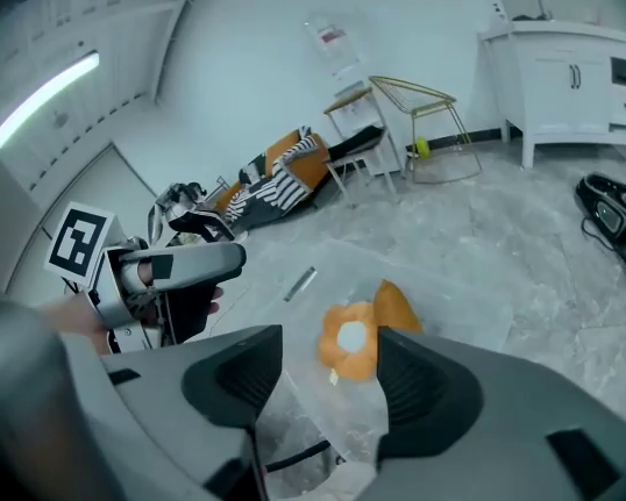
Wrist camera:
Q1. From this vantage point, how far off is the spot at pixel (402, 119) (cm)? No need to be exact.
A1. 111 cm

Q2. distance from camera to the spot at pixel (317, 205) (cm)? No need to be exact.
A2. 167 cm

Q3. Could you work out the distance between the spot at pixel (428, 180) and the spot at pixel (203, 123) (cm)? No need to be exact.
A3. 300 cm

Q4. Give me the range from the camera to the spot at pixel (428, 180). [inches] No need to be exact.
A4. 39 in

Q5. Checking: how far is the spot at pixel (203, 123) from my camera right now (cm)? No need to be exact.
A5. 205 cm

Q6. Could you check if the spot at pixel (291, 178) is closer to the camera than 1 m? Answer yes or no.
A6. No

